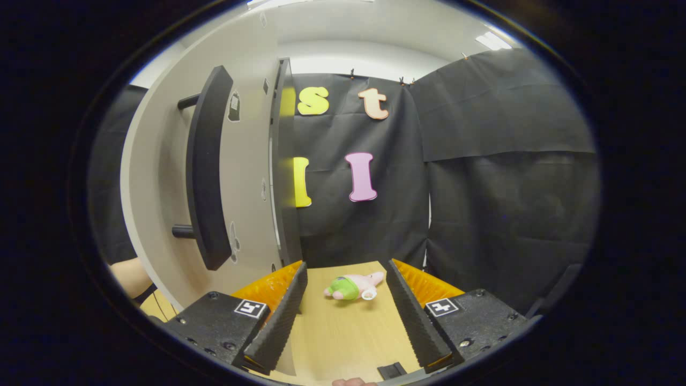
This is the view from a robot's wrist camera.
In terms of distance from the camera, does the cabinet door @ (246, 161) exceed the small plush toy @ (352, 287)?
No.
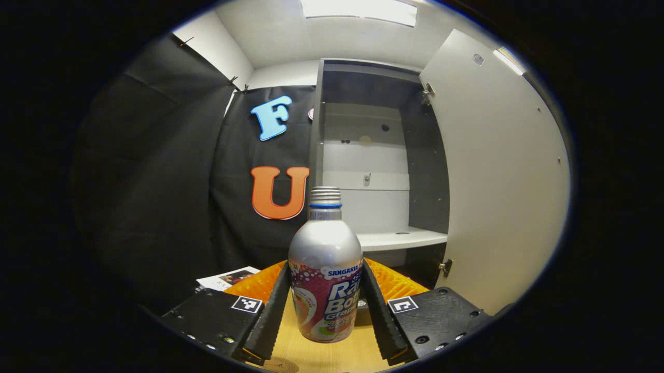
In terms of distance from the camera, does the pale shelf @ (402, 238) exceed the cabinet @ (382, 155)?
No.
